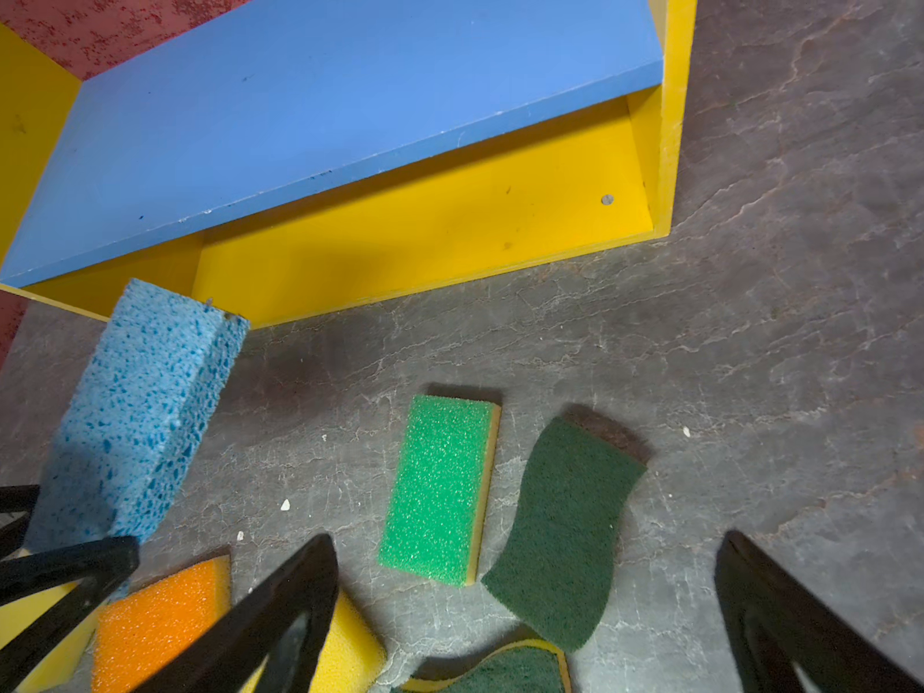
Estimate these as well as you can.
Query: How far are the gripper fingertips from the light blue sponge located at <125, 443>?
Result: 18.6 centimetres.
Query: Give the horizontal offset in the image from the fingertips to the orange-topped sponge located at <152, 624>.
Result: 28.8 centimetres to the left.
Query: How far forward is the orange-topped sponge located at <152, 624>, measured from the fingertips along where the gripper points?
Result: 12.0 centimetres.
Query: So is the blue board located at <298, 97> left of the fingers, or right of them?
Result: Left.
Query: in gripper frame, up/down to the blue board located at <298, 97>?
Result: 10.4 centimetres up.
